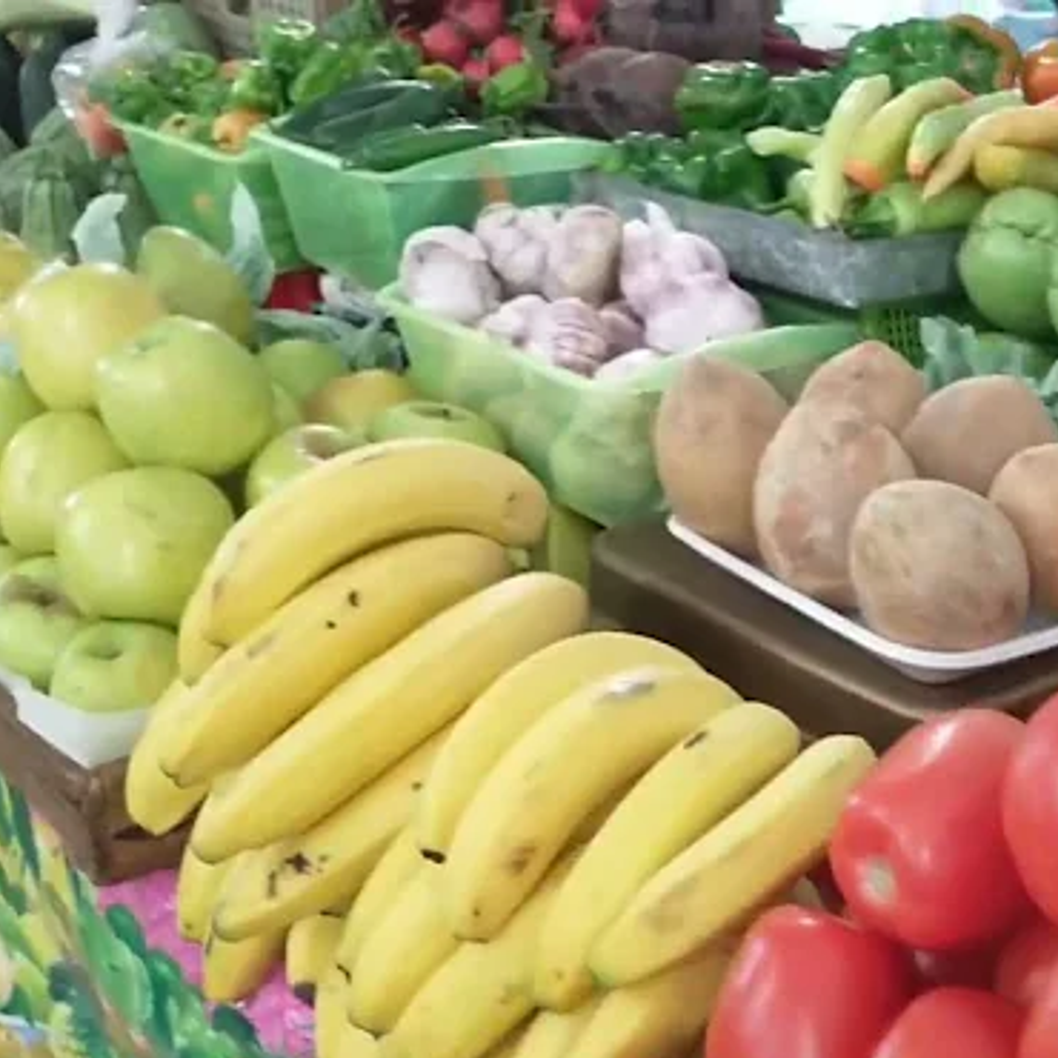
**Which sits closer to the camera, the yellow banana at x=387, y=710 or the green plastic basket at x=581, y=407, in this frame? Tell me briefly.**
The yellow banana, I think.

